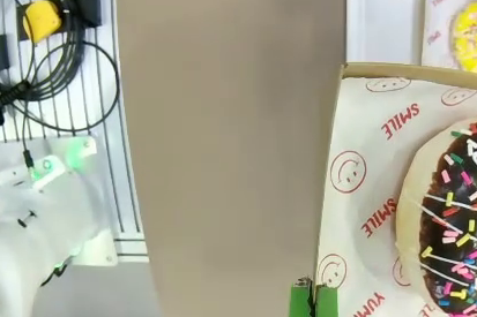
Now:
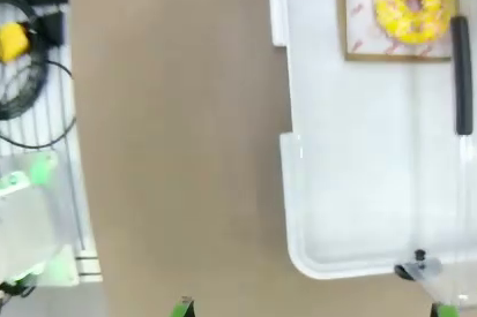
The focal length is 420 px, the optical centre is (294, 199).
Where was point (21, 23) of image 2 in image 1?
[51, 0]
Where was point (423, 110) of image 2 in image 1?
out of view
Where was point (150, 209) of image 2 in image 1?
[205, 219]
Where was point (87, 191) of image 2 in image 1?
[138, 198]
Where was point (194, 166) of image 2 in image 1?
[253, 182]
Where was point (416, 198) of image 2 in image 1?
hidden
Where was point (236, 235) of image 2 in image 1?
[289, 247]
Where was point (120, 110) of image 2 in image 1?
[176, 120]
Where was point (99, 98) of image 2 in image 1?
[153, 106]
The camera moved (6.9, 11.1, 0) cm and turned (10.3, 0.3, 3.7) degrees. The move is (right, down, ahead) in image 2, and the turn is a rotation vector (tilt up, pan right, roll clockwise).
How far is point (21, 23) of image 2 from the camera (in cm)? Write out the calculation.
In image 1: (51, 0)
Lens distortion: too large to triangulate
Depth by eye ≈ 54.5 cm
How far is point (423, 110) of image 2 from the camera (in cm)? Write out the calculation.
In image 1: out of view, so can't triangulate
Depth by eye ≈ 48.1 cm
